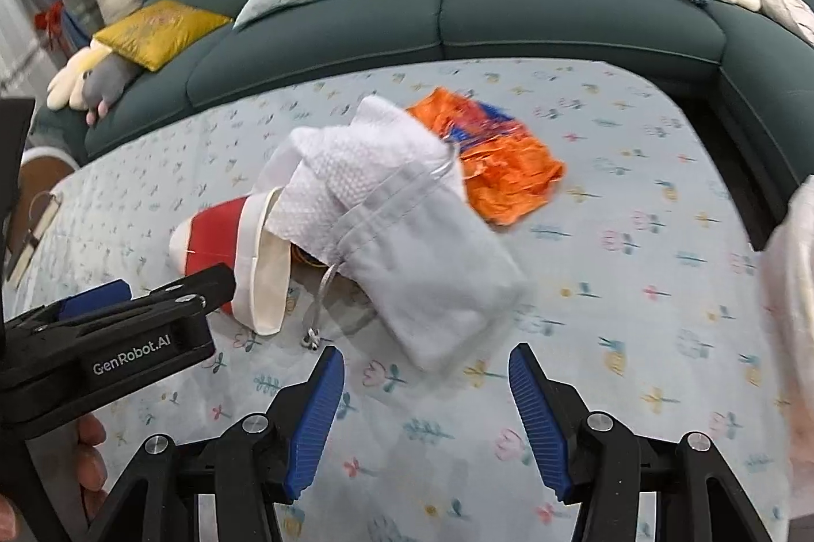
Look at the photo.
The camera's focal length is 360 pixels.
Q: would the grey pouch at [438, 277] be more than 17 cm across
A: no
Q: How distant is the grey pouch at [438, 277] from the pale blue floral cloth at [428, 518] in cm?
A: 12.0 cm
